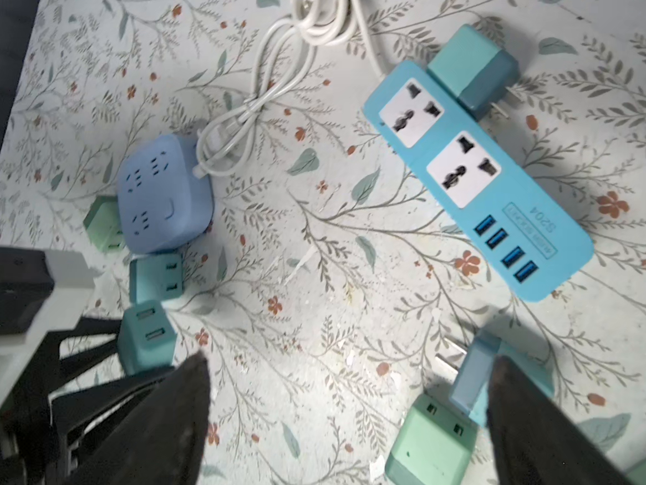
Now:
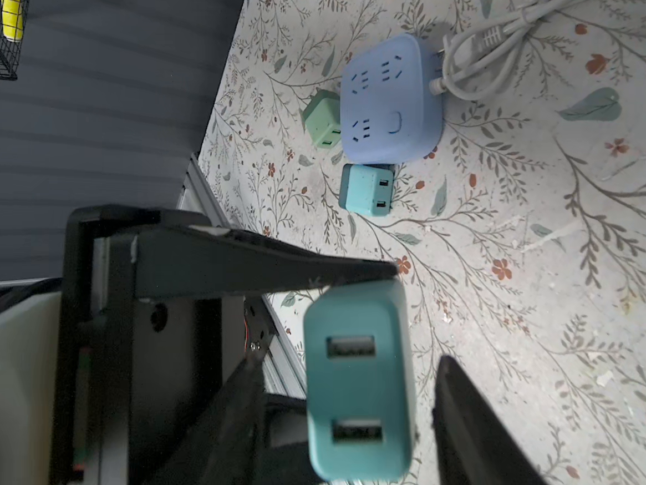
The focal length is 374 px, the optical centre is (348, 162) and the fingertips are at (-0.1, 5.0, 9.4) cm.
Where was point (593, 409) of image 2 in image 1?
[349, 386]
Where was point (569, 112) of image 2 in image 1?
[292, 170]
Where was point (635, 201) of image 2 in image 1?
[338, 220]
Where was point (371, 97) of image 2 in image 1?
[145, 191]
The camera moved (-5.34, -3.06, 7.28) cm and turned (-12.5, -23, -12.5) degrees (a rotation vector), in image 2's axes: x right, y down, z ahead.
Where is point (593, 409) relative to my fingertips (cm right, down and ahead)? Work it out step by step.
Match in image 1: (349, 386)
Lens distortion: small
Without the rotation = (349, 386) rotated by (12.5, 23, 12.5) degrees = (459, 307)
Shift in x = 459 − 593 = -134 px
Pixels from centre = 459 − 348 = 111 px
Depth = (focal length × move right − pixels from centre × move ahead) / shift = (374 × (-5.34) − 111 × 7.28) / (-134) = (-1997.16 − 808.08) / (-134) = -2805.24 / (-134) = 20.9 cm
Right of the camera ≈ 13.7 cm
Down from the camera ≈ 12.9 cm
From the fingertips = (right, down, depth) − fingertips = (13.7, 12.9, 20.9) − (-0.1, 5.0, 9.4) = (13.8, 7.9, 11.5) cm
Is that point where the fingertips would close? no
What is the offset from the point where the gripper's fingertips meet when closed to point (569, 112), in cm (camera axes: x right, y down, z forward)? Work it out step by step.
Match in image 1: (292, 170)
Lens distortion: small
Without the rotation = (292, 170) rotated by (12.5, 23, 12.5) degrees = (453, 90)
Shift in x = 453 − 569 = -116 px
Pixels from centre = 453 − 348 = 105 px
Depth = (focal length × move right − pixels from centre × move ahead) / shift = (374 × (-5.34) − 105 × 7.28) / (-116) = (-1997.16 − 764.4) / (-116) = -2761.56 / (-116) = 23.8 cm
Right of the camera ≈ 14.1 cm
Down from the camera ≈ -2.9 cm
From the fingertips = (right, down, depth) − fingertips = (14.1, -2.9, 23.8) − (-0.1, 5.0, 9.4) = (14.2, -7.9, 14.4) cm
Is that point where the fingertips would close? no
